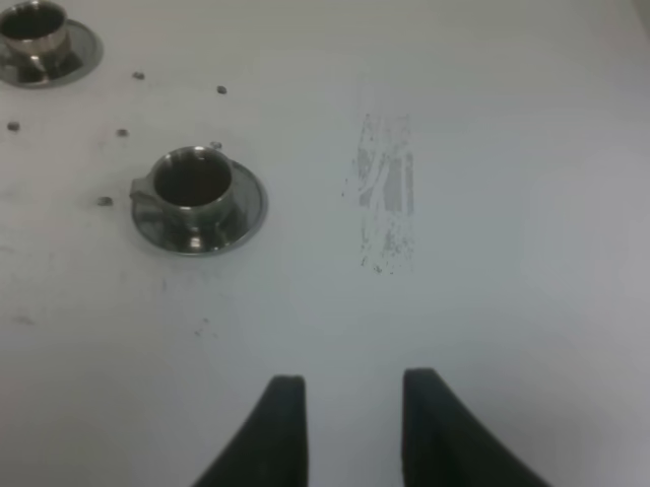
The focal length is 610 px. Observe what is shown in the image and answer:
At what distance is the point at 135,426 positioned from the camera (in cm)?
36.0

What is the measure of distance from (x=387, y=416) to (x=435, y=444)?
0.966 ft

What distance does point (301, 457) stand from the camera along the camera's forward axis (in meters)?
0.106

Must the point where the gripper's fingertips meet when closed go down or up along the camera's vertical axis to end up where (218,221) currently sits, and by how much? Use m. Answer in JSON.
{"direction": "up", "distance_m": 0.049}

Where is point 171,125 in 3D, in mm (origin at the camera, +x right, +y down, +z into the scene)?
(-127, -102, 513)

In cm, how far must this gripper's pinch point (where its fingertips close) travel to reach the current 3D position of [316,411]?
26.3

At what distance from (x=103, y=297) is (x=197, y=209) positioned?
86 millimetres

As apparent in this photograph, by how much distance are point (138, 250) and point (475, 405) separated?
0.823 ft

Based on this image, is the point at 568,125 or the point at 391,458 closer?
the point at 391,458

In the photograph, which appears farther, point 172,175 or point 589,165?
point 589,165

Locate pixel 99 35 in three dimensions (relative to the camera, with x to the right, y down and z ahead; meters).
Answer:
(-0.209, -0.199, 0.578)

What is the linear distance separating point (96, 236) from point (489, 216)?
0.292 m

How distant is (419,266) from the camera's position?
44.2 centimetres

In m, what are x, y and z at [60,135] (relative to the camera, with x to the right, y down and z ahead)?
(-0.211, -0.090, 0.498)

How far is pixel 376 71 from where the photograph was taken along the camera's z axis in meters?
0.571

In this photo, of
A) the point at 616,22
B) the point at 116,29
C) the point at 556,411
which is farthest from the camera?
the point at 616,22

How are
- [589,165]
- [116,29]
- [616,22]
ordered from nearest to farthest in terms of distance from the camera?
[589,165]
[116,29]
[616,22]

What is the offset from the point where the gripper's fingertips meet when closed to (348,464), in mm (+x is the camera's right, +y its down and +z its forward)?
(10, 95, 236)

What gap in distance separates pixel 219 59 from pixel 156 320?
277 millimetres

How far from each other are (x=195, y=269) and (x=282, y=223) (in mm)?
74

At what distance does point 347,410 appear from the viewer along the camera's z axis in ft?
1.229

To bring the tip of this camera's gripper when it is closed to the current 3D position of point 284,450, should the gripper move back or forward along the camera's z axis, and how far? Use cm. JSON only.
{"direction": "back", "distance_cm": 3.2}

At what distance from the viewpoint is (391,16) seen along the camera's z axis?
0.625m

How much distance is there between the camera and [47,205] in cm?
45.4

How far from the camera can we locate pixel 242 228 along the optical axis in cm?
44.3

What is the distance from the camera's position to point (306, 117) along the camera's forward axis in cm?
52.9

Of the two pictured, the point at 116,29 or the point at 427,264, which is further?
the point at 116,29
